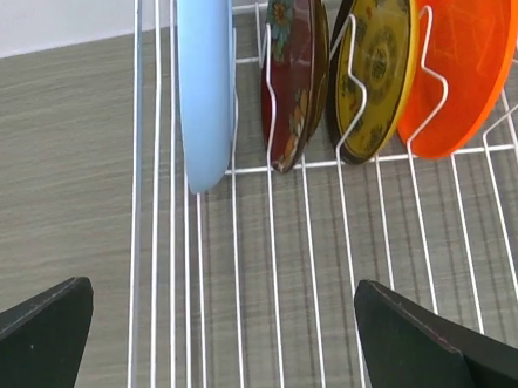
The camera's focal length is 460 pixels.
gripper tip distance to the light blue plate seen at (x=205, y=2): 17 centimetres
the dark red floral plate seen at (x=295, y=12) left or right of hand: right
remaining stroke from fingertips to the dark red floral plate seen at (x=295, y=12): 25 centimetres
